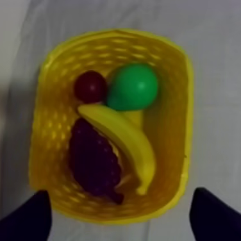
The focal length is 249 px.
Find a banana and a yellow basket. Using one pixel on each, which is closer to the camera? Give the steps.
Banana: pixel (128, 138), depth ~ 33.5 cm
Yellow basket: pixel (45, 128), depth ~ 29.8 cm
Depths: 29.8 < 33.5
Closer: yellow basket
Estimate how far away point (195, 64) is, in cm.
36.8
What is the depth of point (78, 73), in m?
0.35
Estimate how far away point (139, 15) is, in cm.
39.2
